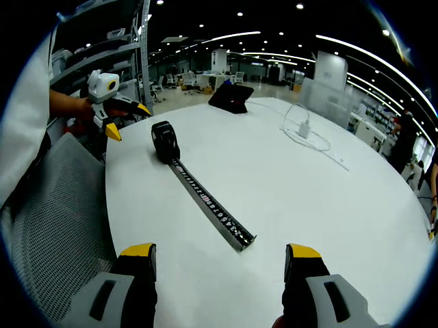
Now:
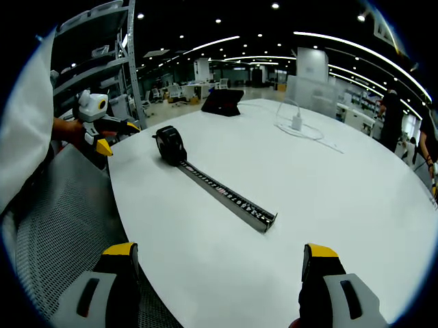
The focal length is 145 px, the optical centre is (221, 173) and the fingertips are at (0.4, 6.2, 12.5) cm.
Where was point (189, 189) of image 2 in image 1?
[176, 191]
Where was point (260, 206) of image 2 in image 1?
[240, 223]
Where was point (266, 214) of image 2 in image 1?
[245, 233]
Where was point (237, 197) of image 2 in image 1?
[220, 209]
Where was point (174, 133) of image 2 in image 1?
[168, 130]
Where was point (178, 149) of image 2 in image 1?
[172, 146]
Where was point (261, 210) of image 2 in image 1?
[241, 228]
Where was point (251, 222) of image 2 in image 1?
[229, 238]
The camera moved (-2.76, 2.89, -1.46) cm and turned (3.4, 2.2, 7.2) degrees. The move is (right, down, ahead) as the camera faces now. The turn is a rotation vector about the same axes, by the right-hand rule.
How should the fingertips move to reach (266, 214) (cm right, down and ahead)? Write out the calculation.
In image 1: (245, 233)
Lens distortion: small
With the camera's turn undone = (245, 233) rotated by (-3.4, -2.2, -7.2) degrees = (248, 240)
Parallax in y = 240 - 214 = 26 px
Pixels from centre = 240 - 173 = 67 px
Depth = (focal length × move down - pixels from centre × move ahead) / parallax = (145 × 2.89 - 67 × (-1.46)) / 26 = (419.05 - (-97.82)) / 26 = 516.87 / 26 = 19.9 cm
Right of the camera ≈ 6.6 cm
Down from the camera ≈ 6.0 cm
Offset = (right, down, depth) - fingertips = (6.6, 6.0, 19.9) - (0.4, 6.2, 12.5) = (6.2, -0.2, 7.4) cm
Would the fingertips close on that exact spot? no
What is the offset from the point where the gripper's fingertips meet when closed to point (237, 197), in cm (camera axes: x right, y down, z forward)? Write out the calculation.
In image 1: (220, 209)
Lens distortion: small
With the camera's turn undone = (220, 209) rotated by (-3.4, -2.2, -7.2) degrees = (220, 218)
Parallax in y = 218 - 197 = 21 px
Pixels from centre = 218 - 173 = 45 px
Depth = (focal length × move down - pixels from centre × move ahead) / parallax = (145 × 2.89 - 45 × (-1.46)) / 21 = (419.05 - (-65.7)) / 21 = 484.75 / 21 = 23.1 cm
Right of the camera ≈ 2.7 cm
Down from the camera ≈ 3.9 cm
Offset = (right, down, depth) - fingertips = (2.7, 3.9, 23.1) - (0.4, 6.2, 12.5) = (2.3, -2.3, 10.6) cm
Would the fingertips close on that exact spot? no
